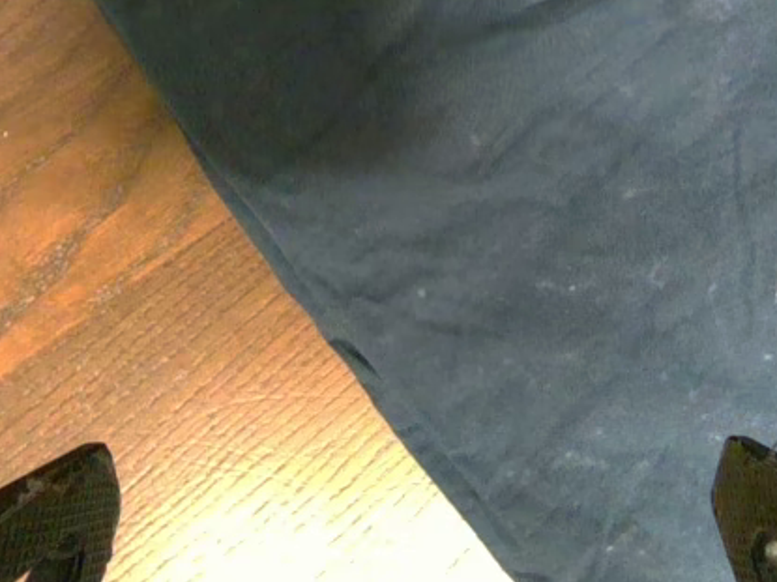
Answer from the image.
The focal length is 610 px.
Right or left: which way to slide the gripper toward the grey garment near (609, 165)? Right
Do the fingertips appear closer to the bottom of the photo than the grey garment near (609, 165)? Yep
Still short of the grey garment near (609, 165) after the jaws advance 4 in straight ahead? Yep
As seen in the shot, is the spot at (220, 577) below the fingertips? Yep
